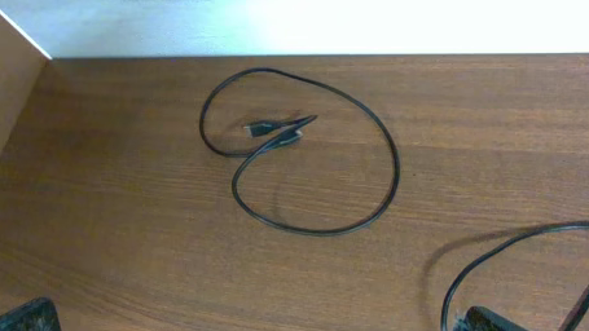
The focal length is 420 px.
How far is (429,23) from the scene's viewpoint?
561mm

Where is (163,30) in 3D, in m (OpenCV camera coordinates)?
(-0.209, -0.215, 0.660)

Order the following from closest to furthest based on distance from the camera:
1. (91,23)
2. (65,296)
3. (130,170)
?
1. (65,296)
2. (130,170)
3. (91,23)

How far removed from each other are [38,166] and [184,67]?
0.291 metres

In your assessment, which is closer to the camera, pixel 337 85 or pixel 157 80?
pixel 337 85

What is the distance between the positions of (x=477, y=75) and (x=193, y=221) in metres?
0.426

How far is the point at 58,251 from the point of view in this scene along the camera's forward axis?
58.3cm

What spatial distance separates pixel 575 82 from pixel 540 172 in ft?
0.444

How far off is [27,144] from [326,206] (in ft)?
1.735

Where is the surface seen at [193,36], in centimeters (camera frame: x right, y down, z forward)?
(-16.1, -20.4, 66.0)

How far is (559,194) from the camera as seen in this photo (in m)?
0.486

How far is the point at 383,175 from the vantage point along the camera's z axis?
0.538 m

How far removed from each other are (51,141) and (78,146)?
0.062m

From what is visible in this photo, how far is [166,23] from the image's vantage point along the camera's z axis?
643mm

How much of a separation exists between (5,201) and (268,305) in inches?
18.67

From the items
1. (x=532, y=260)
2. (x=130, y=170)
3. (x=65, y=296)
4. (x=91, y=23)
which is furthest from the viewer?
(x=91, y=23)

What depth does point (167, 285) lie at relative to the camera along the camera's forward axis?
529mm

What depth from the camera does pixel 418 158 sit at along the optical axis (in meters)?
0.539

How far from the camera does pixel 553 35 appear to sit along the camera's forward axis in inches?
21.44

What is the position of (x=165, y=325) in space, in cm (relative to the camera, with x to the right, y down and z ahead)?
(-16.1, 19.8, 50.6)

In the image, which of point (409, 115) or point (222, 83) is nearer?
point (409, 115)

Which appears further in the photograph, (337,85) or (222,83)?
(222,83)

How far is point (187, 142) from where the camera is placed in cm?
62.3
